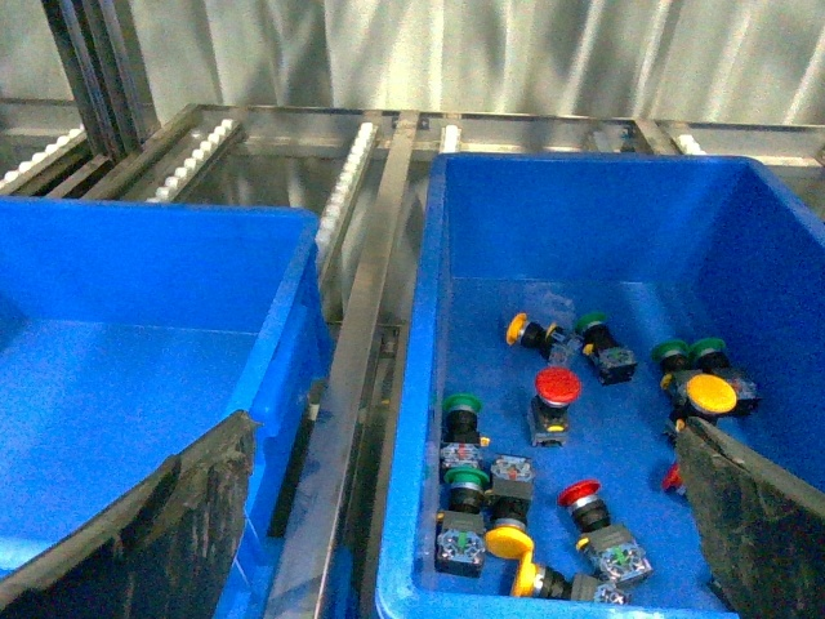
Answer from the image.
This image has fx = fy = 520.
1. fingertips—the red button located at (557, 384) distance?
39 cm in a straight line.
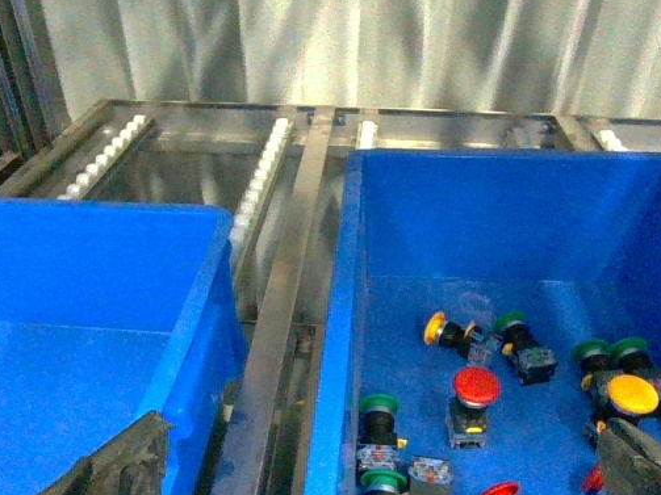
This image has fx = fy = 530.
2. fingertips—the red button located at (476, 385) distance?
40 cm in a straight line.
